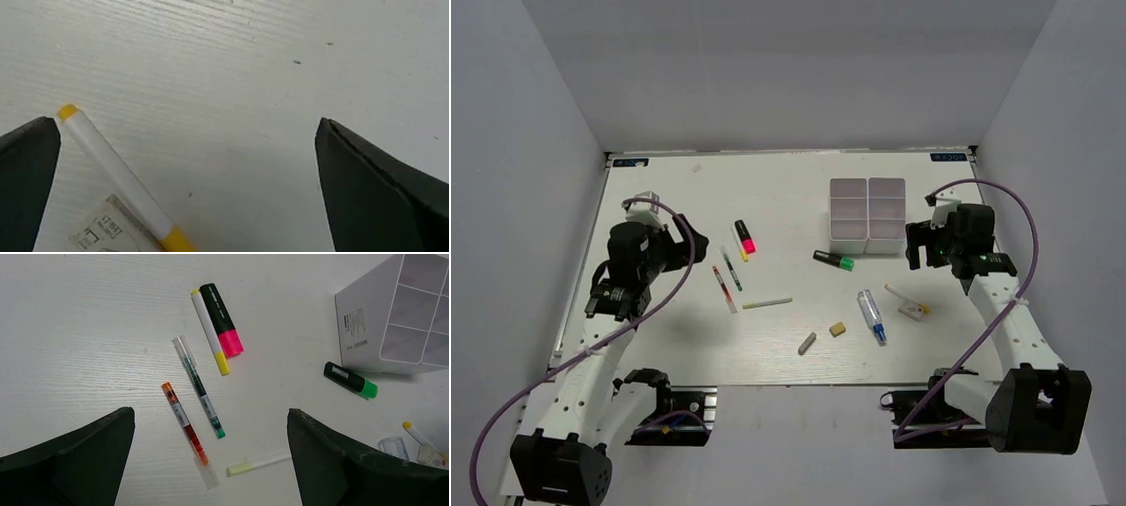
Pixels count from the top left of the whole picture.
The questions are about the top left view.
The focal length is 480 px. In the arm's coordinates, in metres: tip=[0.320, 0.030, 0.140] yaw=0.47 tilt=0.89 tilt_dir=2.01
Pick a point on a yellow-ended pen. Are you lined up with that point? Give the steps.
Yellow-ended pen: pixel (121, 187)
Where the gripper would land if it went straight down: (187, 105)
Gap right in the image ≈ -0.037 m
Gap up in the image ≈ -0.047 m
Image right, in the arm's axes = (cos(yaw), sin(yaw)) = (cos(0.47), sin(0.47)) = (0.892, 0.453)
Image up, in the arm's axes = (-sin(yaw), cos(yaw)) = (-0.453, 0.892)
Move = gap right * image right + gap up * image up = -0.037 * (0.892, 0.453) + (-0.047) * (-0.453, 0.892) = (-0.012, -0.059) m
Target = tip + move = (0.320, 0.030) + (-0.012, -0.059) = (0.308, -0.029) m
Distance to move = sqrt((-0.012)^2 + (-0.059)^2) = 0.060 m
Lined up (within 0.02 m)? 0.060 >= 0.02, so no
